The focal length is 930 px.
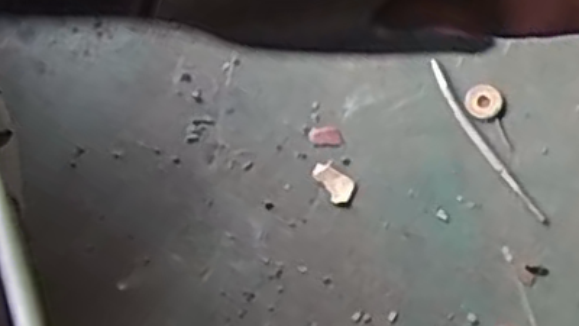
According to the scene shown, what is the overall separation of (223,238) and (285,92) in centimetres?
7.6

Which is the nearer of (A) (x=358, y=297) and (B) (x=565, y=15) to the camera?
(B) (x=565, y=15)

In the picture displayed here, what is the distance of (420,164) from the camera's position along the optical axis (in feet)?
1.434

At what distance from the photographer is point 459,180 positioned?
1.421 feet

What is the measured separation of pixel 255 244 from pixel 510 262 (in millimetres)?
117

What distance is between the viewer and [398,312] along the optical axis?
0.419 meters

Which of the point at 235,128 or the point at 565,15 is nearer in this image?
the point at 565,15

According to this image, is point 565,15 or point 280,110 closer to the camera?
point 565,15

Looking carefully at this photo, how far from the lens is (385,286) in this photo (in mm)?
423

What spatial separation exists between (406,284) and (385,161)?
0.058 meters

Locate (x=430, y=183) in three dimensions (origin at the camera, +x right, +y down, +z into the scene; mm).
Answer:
(66, 9, 433)

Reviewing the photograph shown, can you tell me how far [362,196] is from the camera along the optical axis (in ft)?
1.424

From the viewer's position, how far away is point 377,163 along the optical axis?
1.438 ft

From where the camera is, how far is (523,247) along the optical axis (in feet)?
1.386

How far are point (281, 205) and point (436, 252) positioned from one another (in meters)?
0.075

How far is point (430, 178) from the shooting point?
434 mm

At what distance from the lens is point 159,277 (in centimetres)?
43.3

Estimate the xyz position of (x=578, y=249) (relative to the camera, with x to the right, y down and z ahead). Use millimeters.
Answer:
(132, 40, 420)

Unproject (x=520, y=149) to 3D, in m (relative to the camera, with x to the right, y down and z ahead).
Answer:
(0.109, -0.006, 0.435)
